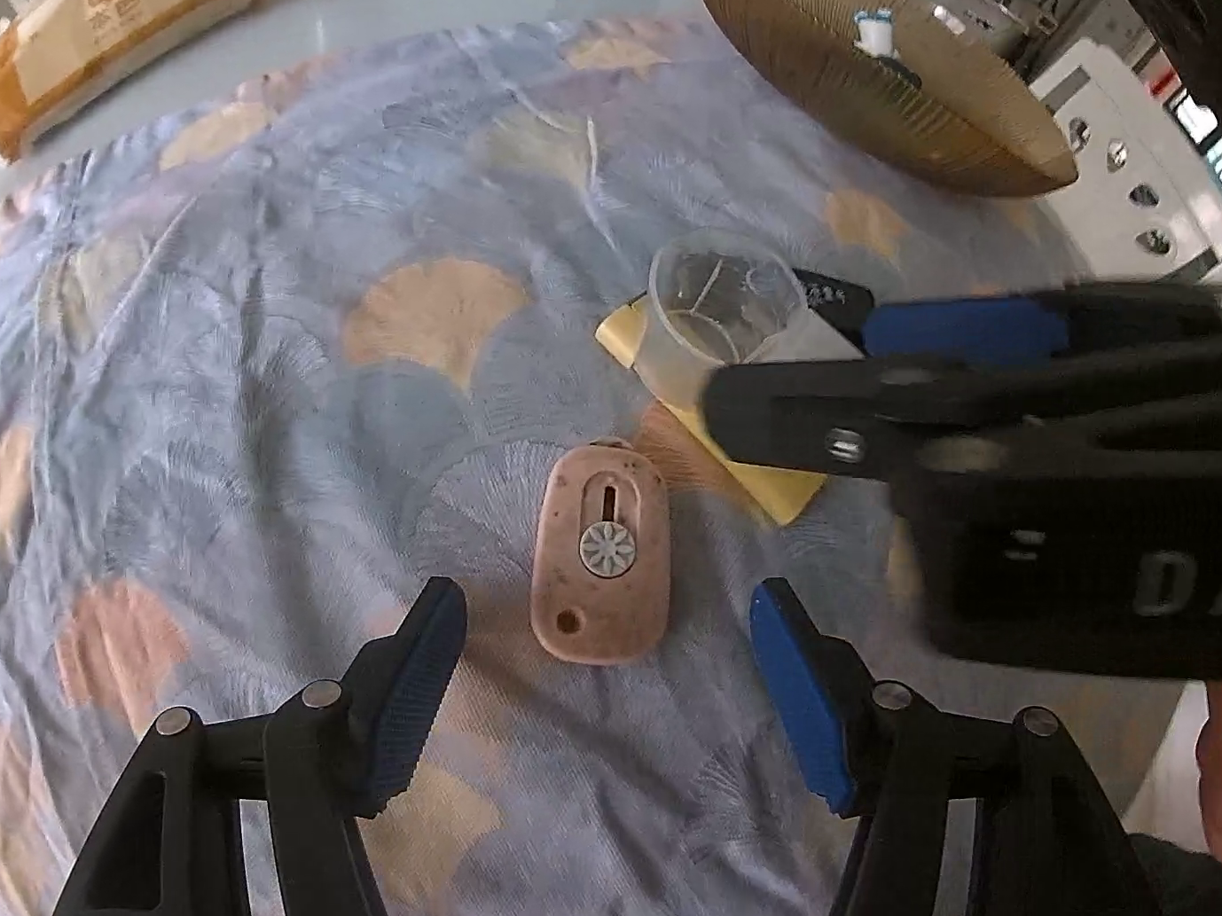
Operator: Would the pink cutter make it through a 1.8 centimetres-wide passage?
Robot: No
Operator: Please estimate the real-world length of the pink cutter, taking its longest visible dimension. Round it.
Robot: 6 centimetres
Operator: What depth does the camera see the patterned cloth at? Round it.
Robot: 13 centimetres
